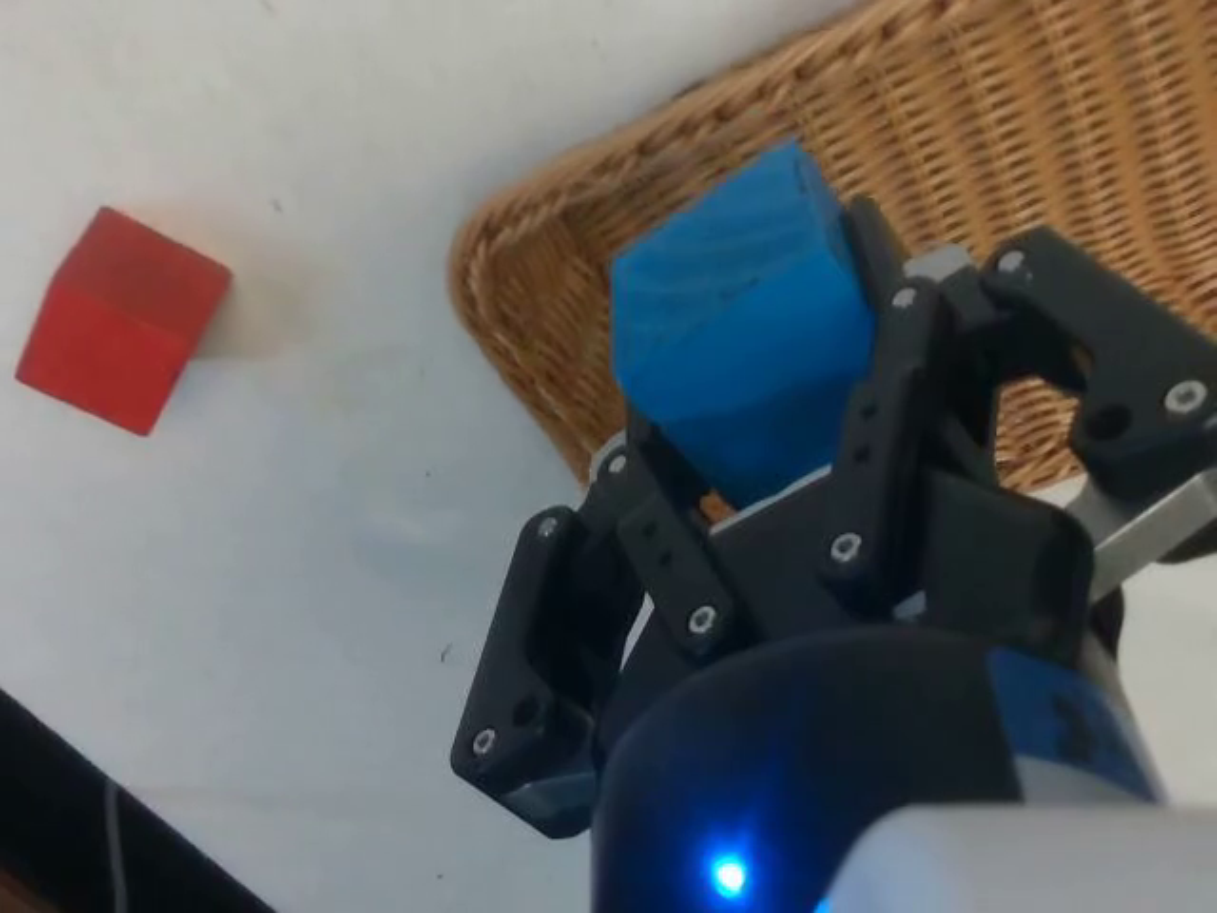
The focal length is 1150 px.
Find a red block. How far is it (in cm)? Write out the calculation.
Pixel: (120, 322)
Opposite edges: (78, 407), (163, 237)
Span in the image = sqrt((163 - 78)^2 + (407 - 237)^2) = 190 px
Real span: about 6.7 cm
Distance from the camera = focal length * real span / span in the image = 1150 * 6.7 / 190 = 40.6 cm
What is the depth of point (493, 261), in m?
0.352
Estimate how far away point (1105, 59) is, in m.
0.362
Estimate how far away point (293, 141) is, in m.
0.395
